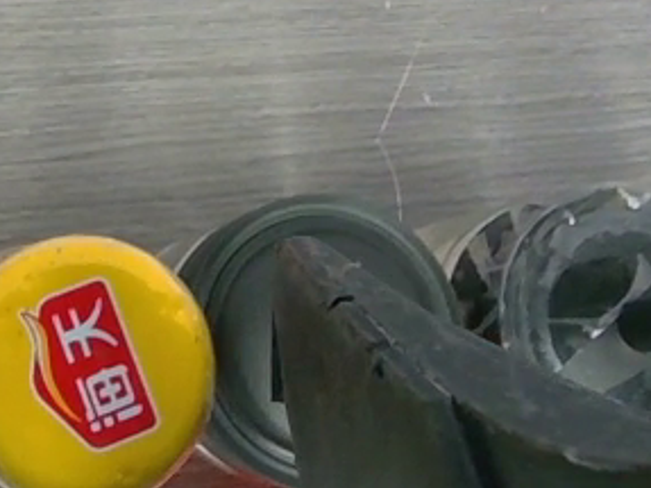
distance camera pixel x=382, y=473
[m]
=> ~0.104 m
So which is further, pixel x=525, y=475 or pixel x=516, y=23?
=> Pixel x=516, y=23
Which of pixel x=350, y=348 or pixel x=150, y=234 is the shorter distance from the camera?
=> Pixel x=350, y=348
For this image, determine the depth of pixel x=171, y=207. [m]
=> ~0.314 m
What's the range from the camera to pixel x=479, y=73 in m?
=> ~0.357 m
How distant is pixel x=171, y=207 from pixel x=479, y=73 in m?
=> ~0.119 m
